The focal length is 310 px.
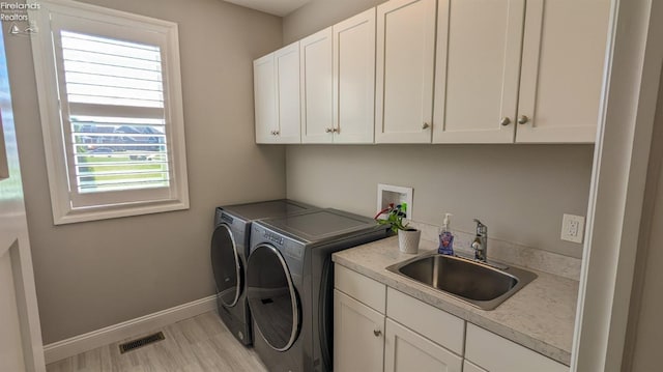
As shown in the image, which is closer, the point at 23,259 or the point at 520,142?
the point at 23,259

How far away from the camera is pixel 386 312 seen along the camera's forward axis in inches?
53.6

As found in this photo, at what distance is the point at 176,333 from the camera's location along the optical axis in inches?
94.0

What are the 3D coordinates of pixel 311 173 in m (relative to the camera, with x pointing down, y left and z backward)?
(-0.11, 0.18, -2.69)

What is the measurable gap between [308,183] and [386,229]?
1.03 meters

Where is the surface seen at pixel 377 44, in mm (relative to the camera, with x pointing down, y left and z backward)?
(-740, -240, -1609)

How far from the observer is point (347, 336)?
5.10 ft

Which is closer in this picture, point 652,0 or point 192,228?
point 652,0

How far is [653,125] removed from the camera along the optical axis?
369 millimetres

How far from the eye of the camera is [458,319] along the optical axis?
110cm

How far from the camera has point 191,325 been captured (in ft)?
8.13

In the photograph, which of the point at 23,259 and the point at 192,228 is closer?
the point at 23,259

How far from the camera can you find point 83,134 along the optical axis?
6.66ft

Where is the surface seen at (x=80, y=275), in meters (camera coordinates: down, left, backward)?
(0.61, 1.72, -2.12)

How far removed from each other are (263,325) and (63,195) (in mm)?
1550

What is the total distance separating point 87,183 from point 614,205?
8.61 ft

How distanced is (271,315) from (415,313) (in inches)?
38.1

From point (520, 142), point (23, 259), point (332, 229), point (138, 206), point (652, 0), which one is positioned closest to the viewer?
point (652, 0)

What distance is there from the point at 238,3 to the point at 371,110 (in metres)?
1.68

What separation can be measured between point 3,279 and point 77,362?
2.17 metres

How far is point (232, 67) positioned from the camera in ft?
8.50

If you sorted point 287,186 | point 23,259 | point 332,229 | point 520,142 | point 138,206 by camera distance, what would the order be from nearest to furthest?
point 23,259 < point 520,142 < point 332,229 < point 138,206 < point 287,186

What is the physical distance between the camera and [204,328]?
2439 mm
